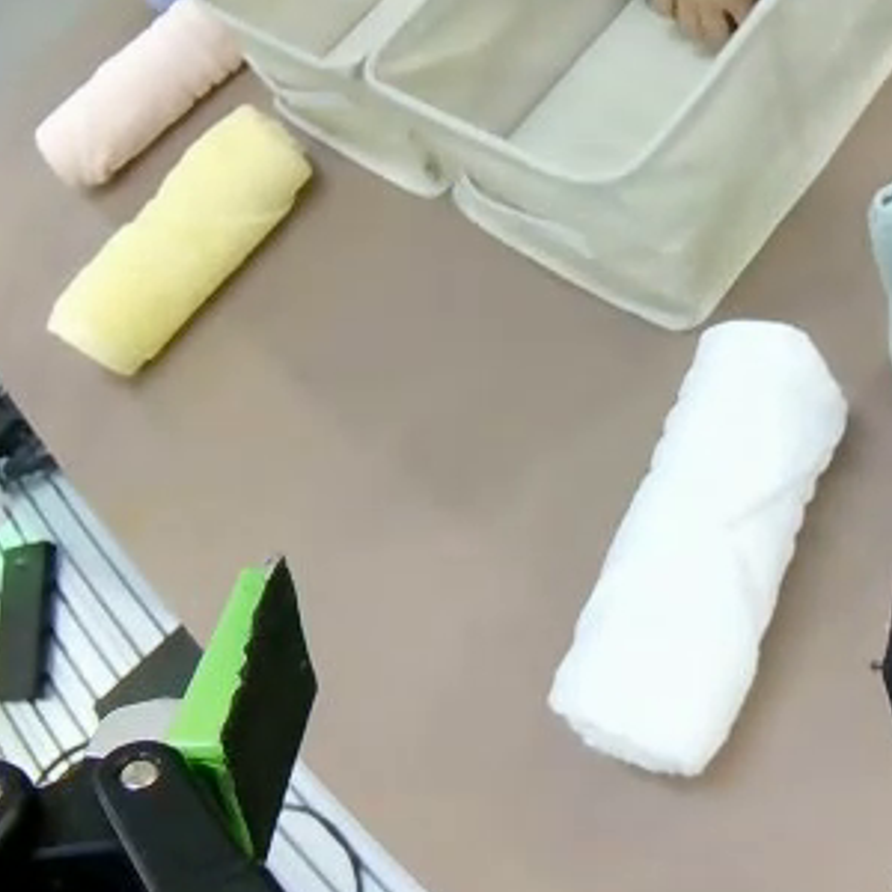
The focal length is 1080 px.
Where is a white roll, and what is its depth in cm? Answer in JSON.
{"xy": [655, 673], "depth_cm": 46.2}
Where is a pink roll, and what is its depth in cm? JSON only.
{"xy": [167, 69], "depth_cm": 87.2}
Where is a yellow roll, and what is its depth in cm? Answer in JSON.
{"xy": [233, 188], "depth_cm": 74.7}
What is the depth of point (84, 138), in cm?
85.6
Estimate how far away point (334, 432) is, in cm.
68.2
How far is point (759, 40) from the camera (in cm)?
54.7
